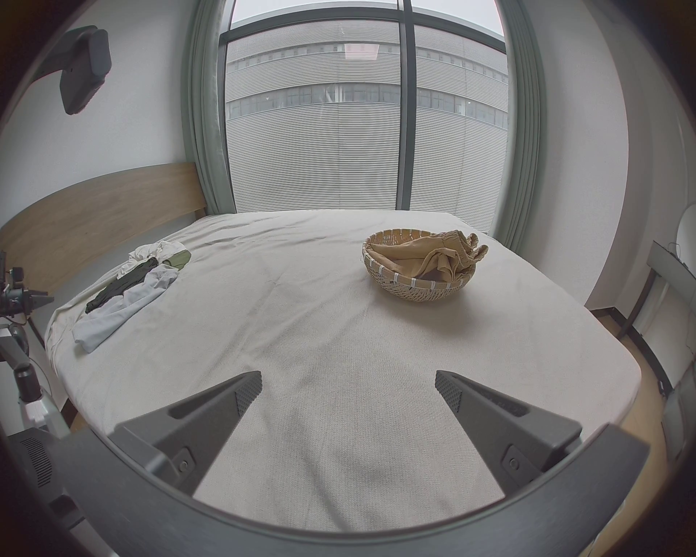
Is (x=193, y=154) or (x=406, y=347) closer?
(x=406, y=347)

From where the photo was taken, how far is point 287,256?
0.607 meters

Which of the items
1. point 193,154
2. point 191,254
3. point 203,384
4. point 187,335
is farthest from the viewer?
point 193,154

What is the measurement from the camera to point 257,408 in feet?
0.668

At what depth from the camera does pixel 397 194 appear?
1.326 metres

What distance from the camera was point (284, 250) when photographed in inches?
25.58

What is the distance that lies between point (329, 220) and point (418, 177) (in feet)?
2.465

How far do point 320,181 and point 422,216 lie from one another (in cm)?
78.4

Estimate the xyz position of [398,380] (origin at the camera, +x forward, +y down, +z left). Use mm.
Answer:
(244, 147, -75)

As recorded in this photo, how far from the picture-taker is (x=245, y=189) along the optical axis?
1.328 m

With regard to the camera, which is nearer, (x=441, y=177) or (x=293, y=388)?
(x=293, y=388)

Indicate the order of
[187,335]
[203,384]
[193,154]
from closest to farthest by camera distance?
[203,384]
[187,335]
[193,154]

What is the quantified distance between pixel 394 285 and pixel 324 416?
0.847 feet

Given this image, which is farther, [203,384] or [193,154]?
[193,154]

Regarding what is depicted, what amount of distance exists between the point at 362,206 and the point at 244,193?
0.972 metres

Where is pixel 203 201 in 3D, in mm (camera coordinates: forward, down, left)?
(1220, -622, 1156)

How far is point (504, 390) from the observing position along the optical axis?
206 millimetres

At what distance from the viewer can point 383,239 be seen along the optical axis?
0.531 metres

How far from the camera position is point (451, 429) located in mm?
177

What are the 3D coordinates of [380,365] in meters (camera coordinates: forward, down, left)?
(0.267, 0.131, -0.052)

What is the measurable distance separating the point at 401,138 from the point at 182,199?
1.630 metres

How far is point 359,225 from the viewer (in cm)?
92.0

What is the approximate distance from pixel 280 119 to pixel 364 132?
0.628 metres
